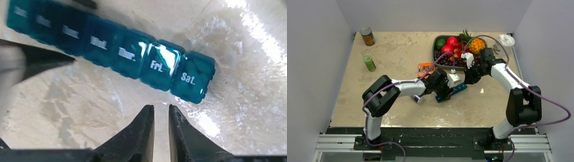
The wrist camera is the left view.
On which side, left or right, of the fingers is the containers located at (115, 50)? left
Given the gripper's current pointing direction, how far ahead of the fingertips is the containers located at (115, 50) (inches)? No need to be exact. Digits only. 3
